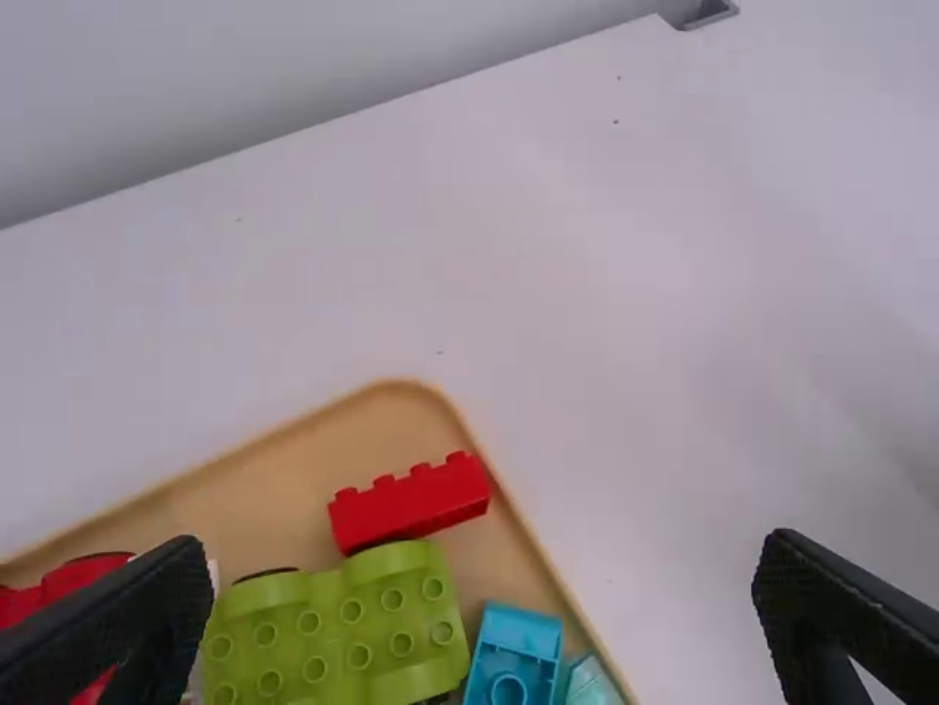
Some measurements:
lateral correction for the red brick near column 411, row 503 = left: 3 cm
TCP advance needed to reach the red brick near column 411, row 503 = 11 cm
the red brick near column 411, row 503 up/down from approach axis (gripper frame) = down: 8 cm
